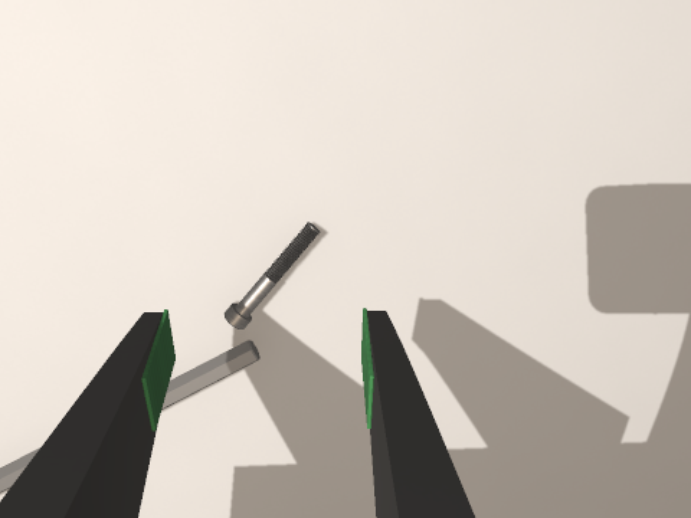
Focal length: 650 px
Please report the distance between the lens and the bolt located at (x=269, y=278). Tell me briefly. 15.1 cm from the camera.
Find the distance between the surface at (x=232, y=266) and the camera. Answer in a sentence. The surface at (x=232, y=266) sits about 15.4 cm away.
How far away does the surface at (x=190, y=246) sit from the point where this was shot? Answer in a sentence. It's 15.1 cm away.
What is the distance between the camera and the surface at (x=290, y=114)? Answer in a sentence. I'd say 14.4 cm.
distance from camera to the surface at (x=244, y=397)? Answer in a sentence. The surface at (x=244, y=397) sits about 16.6 cm away.
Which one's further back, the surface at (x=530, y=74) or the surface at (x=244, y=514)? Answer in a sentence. I'd go with the surface at (x=244, y=514).
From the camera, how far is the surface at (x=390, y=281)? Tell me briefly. Approximately 16.1 cm.
